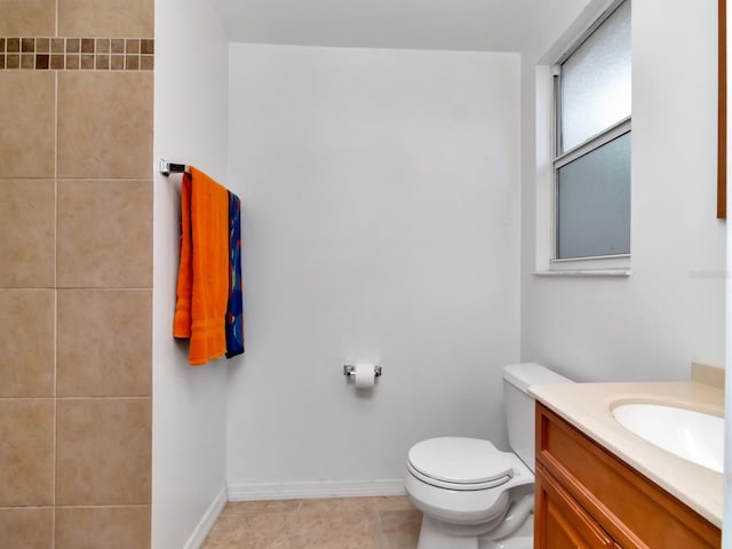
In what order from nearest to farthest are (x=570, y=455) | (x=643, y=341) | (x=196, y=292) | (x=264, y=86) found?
(x=570, y=455), (x=643, y=341), (x=196, y=292), (x=264, y=86)

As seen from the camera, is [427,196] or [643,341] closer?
[643,341]

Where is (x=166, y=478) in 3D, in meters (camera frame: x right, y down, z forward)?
(-0.72, 0.73, 1.37)

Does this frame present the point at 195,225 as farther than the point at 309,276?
No

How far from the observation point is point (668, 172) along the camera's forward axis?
109 centimetres

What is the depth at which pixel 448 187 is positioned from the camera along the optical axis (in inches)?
80.9

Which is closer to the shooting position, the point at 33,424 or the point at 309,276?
the point at 33,424

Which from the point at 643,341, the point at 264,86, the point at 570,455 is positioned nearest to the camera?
the point at 570,455

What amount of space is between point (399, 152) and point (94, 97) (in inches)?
52.4

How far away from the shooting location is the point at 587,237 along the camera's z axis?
160cm

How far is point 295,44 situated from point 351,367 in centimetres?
172

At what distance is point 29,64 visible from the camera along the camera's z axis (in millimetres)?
1277

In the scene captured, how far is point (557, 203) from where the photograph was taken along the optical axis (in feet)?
6.07

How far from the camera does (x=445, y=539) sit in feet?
4.76

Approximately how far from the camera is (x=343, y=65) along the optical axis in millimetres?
2023

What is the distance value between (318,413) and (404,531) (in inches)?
26.5

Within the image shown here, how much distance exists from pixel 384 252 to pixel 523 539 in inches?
54.3

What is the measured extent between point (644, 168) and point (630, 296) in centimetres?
40

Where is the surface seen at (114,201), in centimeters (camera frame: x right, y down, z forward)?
(-85, -25, 129)

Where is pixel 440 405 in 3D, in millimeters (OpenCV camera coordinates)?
(402, 703, 2051)

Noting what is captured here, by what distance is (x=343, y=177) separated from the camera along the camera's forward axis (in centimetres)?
203

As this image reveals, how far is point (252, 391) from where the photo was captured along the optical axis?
2012 millimetres

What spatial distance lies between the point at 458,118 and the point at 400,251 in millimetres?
781
